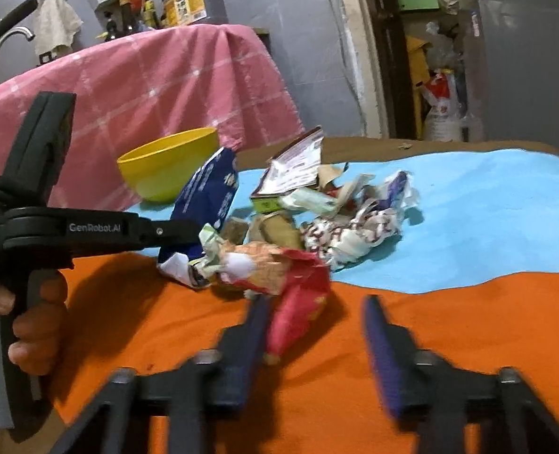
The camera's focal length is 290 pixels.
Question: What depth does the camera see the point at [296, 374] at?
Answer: approx. 10.1 centimeters

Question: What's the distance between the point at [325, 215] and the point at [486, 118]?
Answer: approx. 102.4 centimeters

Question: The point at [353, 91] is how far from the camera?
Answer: approx. 63.1 centimeters

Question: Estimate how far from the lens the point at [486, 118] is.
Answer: approx. 79.5 centimeters

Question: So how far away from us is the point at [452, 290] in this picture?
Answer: approx. 10.8 centimeters

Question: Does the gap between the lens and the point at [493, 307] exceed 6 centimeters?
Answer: yes

